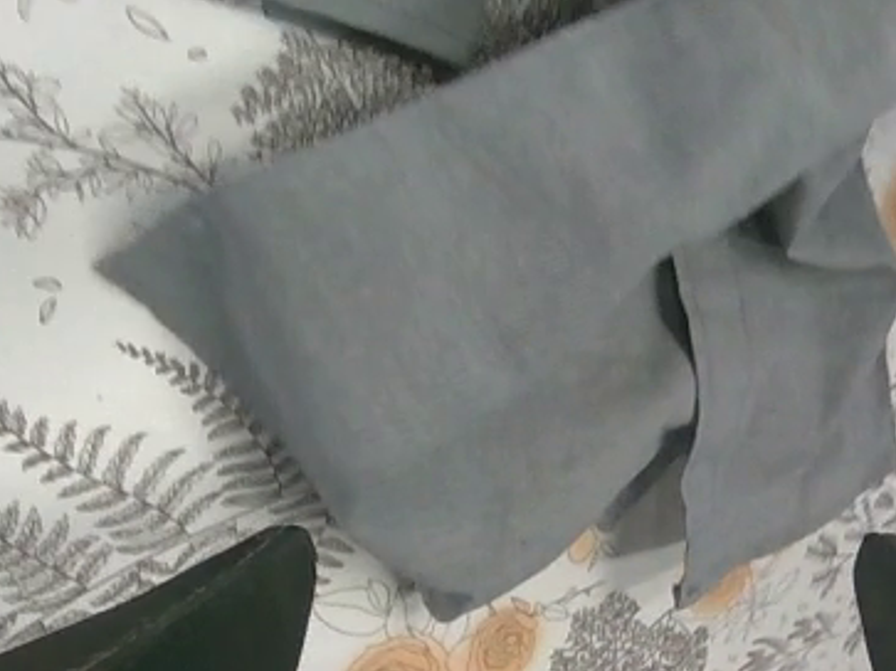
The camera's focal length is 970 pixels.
Moving forward 20cm along where it's aimed, does the hand stay short of the large mid-grey long sleeve shirt located at <487, 302>?
A: Yes B: No
-> B
How far should you strafe to line up with the large mid-grey long sleeve shirt located at <487, 302>?
A: 2.3cm to the right B: 2.3cm to the left
-> B
